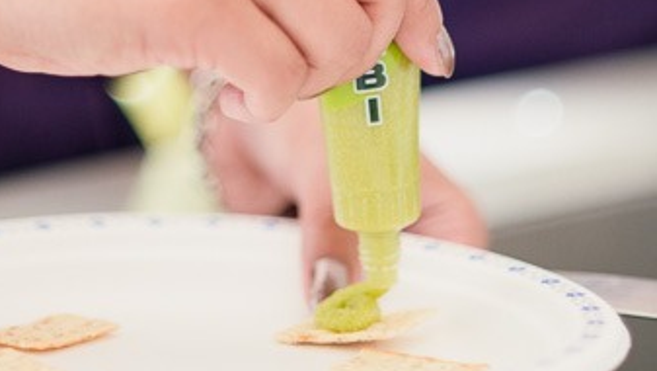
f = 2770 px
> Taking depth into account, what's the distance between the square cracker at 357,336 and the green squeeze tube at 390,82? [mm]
Around 73 millimetres.
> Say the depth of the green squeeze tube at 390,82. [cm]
Around 79.4 centimetres.
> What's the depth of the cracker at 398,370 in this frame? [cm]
Around 74.0 centimetres.
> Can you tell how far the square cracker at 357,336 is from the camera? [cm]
Around 78.9 centimetres.
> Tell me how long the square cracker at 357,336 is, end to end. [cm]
Around 4.5 centimetres.
